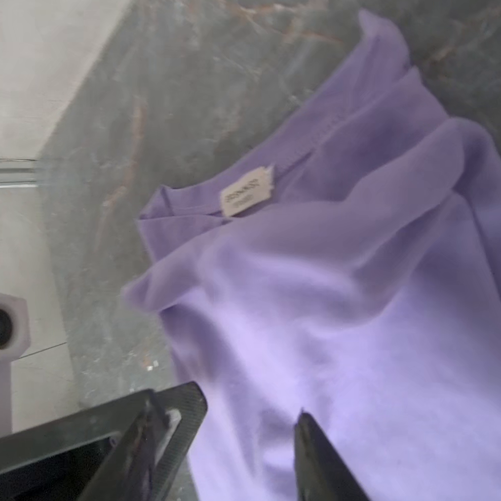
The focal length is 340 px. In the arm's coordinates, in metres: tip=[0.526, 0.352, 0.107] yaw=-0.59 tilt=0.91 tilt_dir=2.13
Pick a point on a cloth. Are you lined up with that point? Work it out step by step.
Cloth: at (385, 307)
Where the gripper would land if lowered straight down: (370, 336)
Offset right in the picture ≈ 0.015 m
Offset up in the picture ≈ 0.021 m
Picture right, in the arm's axes = (cos(yaw), sin(yaw)) = (cos(-0.59), sin(-0.59)) = (0.831, -0.556)
Picture up, in the arm's axes = (-sin(yaw), cos(yaw)) = (0.556, 0.831)
Move = offset right × picture right + offset up × picture up = 0.015 × (0.831, -0.556) + 0.021 × (0.556, 0.831) = (0.024, 0.009) m
Goal = tip + move = (0.526, 0.352) + (0.024, 0.009) = (0.550, 0.361) m
Distance to move = √(0.024² + 0.009²) = 0.026 m
Lined up (within 0.02 m)? 0.026 ≥ 0.02, so no
